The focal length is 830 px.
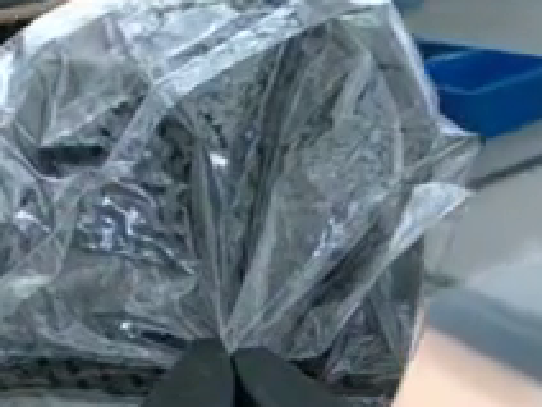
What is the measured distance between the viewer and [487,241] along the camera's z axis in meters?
2.328

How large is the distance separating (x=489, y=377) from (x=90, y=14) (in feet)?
0.991

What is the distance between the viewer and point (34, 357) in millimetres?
108

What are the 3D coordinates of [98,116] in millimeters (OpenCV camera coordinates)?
(-24, -12, 114)

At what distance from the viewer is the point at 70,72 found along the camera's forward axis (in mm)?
117

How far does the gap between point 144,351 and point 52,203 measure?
0.024m

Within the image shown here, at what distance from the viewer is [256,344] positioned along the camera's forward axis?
0.358ft

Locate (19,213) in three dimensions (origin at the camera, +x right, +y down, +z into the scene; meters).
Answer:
(-0.035, 0.001, 0.112)

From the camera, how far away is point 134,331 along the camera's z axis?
0.356 feet

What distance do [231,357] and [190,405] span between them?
18 millimetres

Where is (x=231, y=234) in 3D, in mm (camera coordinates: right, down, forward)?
(-6, 4, 112)

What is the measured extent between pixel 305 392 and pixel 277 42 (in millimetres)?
52

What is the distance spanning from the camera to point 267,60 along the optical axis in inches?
4.57

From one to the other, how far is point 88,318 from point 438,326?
0.328 metres

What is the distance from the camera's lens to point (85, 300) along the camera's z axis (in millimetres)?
109

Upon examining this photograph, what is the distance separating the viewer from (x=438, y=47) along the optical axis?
3437 millimetres

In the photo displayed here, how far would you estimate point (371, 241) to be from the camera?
4.55 inches

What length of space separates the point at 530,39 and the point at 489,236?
1.967 metres
